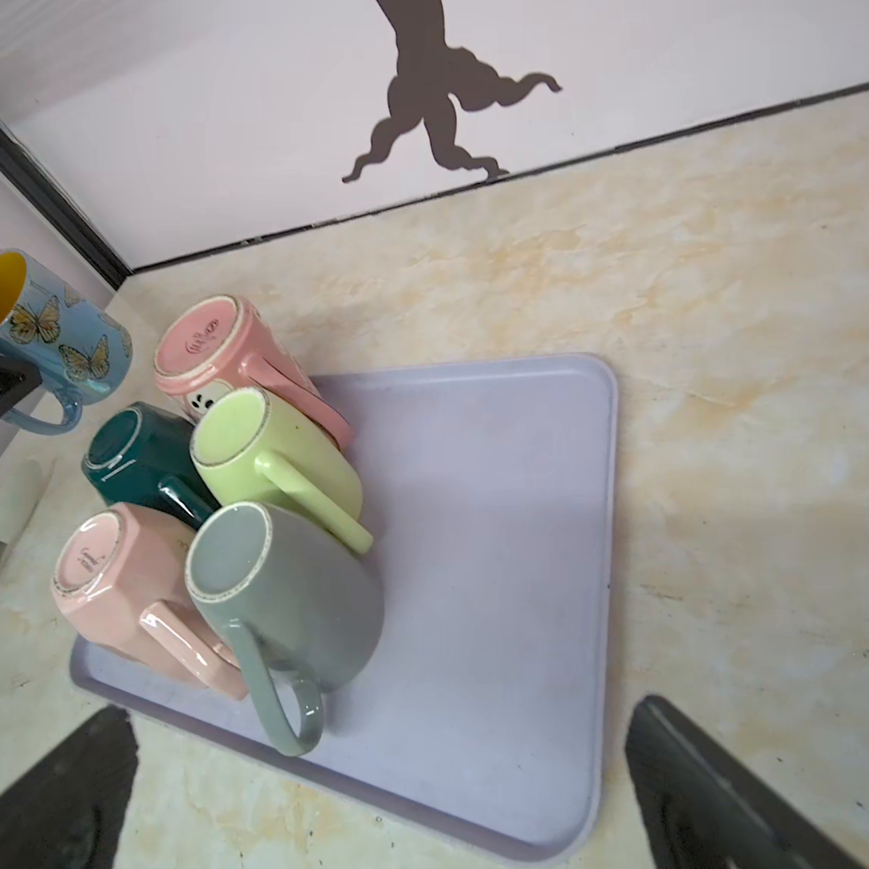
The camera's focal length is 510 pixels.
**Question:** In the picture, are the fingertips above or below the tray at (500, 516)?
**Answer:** below

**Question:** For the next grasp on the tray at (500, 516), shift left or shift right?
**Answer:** right

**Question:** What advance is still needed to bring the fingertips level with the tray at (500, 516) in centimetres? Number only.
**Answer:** 21

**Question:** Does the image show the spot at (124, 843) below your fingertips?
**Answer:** yes

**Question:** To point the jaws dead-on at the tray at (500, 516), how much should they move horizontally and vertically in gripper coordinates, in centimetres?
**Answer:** 7 to the right / 10 down

